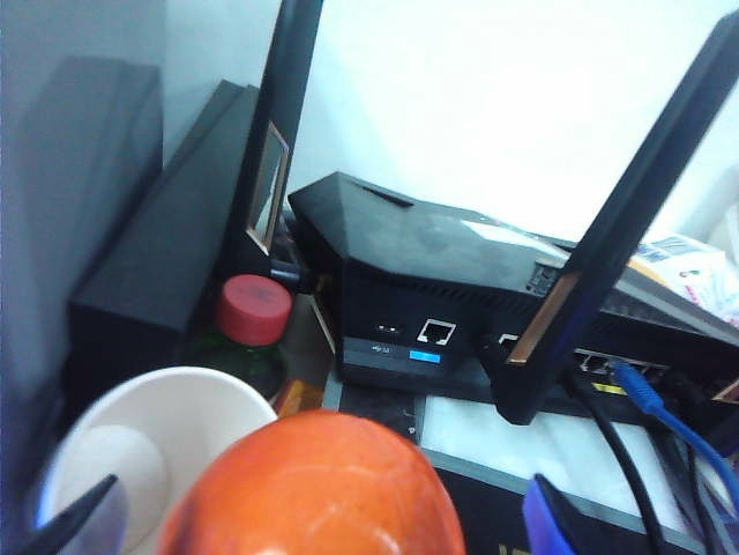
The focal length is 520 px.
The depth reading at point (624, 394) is 11.6 inches.
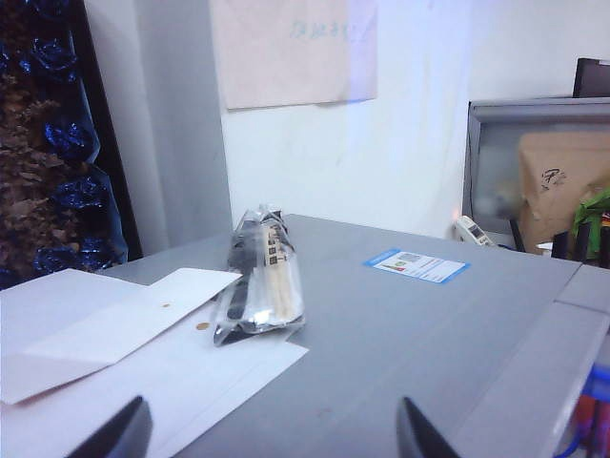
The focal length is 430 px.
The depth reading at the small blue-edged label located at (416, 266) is 12.4 inches.
